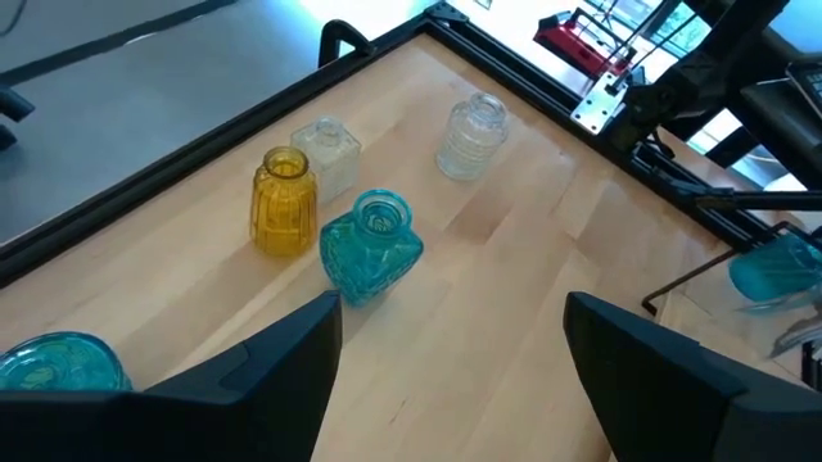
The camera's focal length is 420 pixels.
How far in front of the end effector tip, along its axis, is the teal vase at (x=370, y=248)? Reply in plain English.
Answer:
The gripper's remaining advance to be level with the teal vase at (x=370, y=248) is 21.5 cm.
Looking at this photo, what's the depth of the amber vase at (x=284, y=203)? Reply in plain English.
Answer:
The range from the camera to the amber vase at (x=284, y=203) is 35.8 cm.
teleop check: sideways distance from claw to the teal vase at (x=370, y=248)? Reply in plain English.
Answer:
The side offset from the fingertips to the teal vase at (x=370, y=248) works out to 4.6 cm left.
